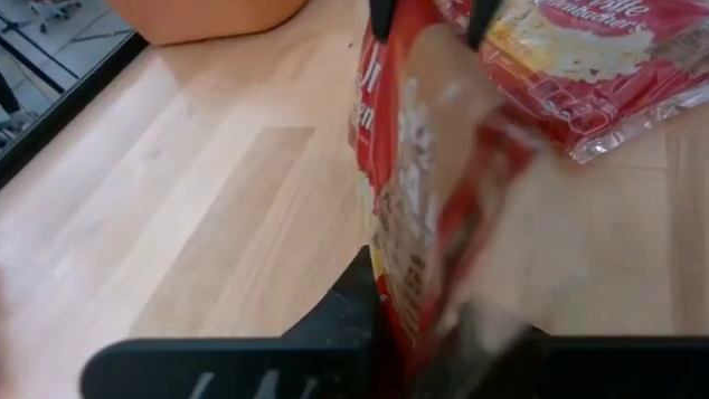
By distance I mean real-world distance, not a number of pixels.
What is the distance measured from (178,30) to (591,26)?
40.0 cm

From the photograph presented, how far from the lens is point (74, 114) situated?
0.422 m

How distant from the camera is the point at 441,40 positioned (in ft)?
0.252

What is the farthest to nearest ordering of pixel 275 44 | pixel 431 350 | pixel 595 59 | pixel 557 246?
pixel 275 44 → pixel 595 59 → pixel 557 246 → pixel 431 350

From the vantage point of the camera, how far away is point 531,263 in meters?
0.145

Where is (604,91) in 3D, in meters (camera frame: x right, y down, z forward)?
(0.117, -0.051, 0.168)

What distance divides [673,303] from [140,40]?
22.94 inches

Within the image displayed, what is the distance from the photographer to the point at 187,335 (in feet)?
0.614

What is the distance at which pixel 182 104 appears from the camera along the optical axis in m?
0.343

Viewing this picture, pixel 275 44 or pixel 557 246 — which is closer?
pixel 557 246

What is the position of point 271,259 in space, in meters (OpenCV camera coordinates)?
(-0.044, 0.032, 0.192)

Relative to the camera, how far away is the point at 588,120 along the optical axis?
163mm

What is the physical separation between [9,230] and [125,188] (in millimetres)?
127

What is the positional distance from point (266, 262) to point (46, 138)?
1.249 ft

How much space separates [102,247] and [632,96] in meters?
0.325

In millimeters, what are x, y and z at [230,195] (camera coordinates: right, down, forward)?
(-81, -3, 237)

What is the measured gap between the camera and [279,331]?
0.165 meters

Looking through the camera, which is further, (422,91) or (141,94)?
(141,94)

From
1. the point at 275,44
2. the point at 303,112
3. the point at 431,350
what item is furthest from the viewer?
the point at 275,44

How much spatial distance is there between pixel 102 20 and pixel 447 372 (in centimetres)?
494.6

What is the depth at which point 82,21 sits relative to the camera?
13.117 feet

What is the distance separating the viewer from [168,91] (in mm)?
374

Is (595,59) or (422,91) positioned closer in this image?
(422,91)
